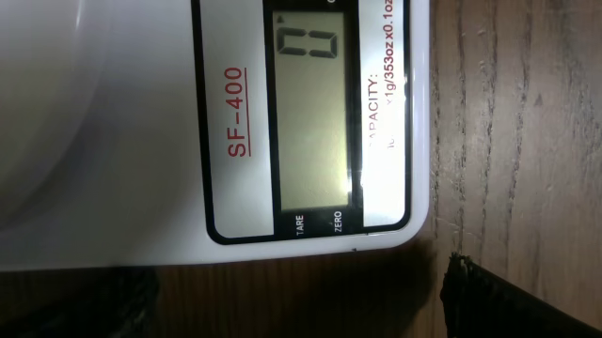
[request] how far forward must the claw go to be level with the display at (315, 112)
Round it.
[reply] About 1 cm, forward only.
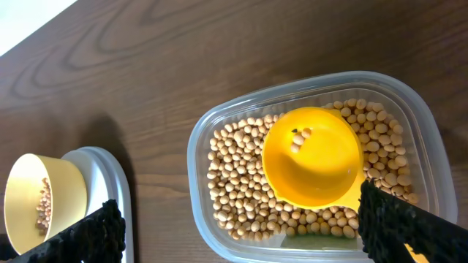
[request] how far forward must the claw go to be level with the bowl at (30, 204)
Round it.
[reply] About 17 cm, forward only.
